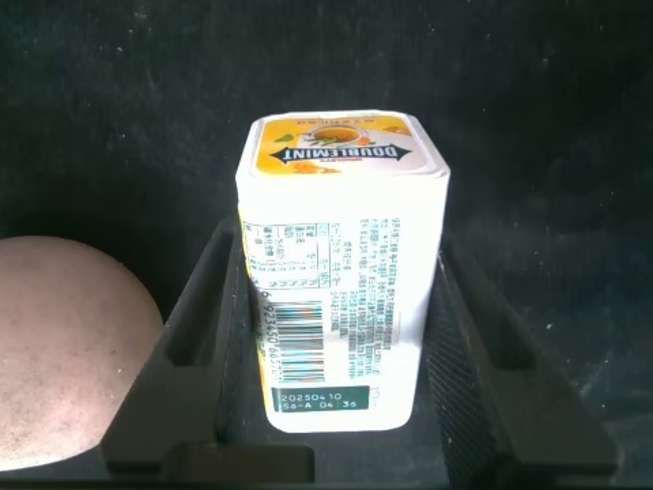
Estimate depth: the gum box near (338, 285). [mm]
110 mm.
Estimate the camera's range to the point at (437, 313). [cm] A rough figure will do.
11 cm.
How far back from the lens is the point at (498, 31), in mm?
105 mm.
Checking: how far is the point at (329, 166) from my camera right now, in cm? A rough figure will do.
10 cm.
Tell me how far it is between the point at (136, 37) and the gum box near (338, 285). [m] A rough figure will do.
0.08 m.
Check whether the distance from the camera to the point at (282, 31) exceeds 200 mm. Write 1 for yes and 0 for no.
0
